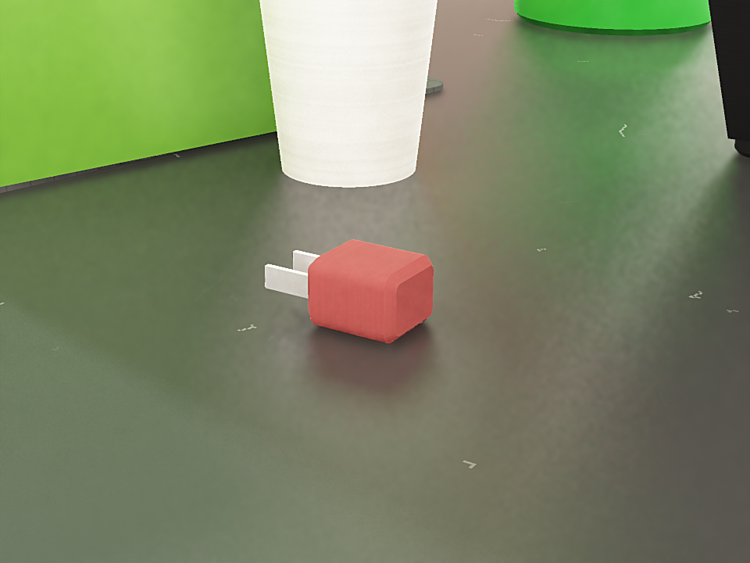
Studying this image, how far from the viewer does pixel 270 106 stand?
1.673 ft

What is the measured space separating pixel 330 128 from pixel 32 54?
10.2cm

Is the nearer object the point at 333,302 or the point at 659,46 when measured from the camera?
the point at 333,302

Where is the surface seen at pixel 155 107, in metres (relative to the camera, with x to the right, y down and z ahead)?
(-0.079, -0.063, 0.476)

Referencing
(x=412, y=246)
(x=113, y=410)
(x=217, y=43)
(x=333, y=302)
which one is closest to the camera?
(x=113, y=410)

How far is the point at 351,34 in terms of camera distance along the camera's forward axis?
43.0cm

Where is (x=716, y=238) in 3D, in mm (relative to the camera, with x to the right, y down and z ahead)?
(105, -13, 407)

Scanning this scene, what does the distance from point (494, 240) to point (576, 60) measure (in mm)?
274

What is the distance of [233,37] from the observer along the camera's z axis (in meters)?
0.490

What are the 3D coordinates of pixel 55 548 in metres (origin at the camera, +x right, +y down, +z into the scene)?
(-0.059, 0.049, 0.244)

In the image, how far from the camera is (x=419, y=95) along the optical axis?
45.5cm

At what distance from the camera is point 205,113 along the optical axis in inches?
19.34

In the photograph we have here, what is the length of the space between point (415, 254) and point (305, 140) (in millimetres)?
125

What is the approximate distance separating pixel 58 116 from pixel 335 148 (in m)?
0.096

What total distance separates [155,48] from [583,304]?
0.197 m

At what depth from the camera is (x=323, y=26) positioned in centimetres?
42.9

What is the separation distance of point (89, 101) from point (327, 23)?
9.1 centimetres

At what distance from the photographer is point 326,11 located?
1.400ft

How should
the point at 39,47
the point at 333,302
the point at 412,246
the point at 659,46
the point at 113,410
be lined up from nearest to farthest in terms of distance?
the point at 113,410 < the point at 333,302 < the point at 412,246 < the point at 39,47 < the point at 659,46

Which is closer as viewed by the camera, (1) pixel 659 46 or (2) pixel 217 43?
(2) pixel 217 43

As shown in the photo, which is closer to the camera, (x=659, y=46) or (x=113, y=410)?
(x=113, y=410)

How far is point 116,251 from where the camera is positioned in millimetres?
393

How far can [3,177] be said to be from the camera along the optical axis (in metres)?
0.445
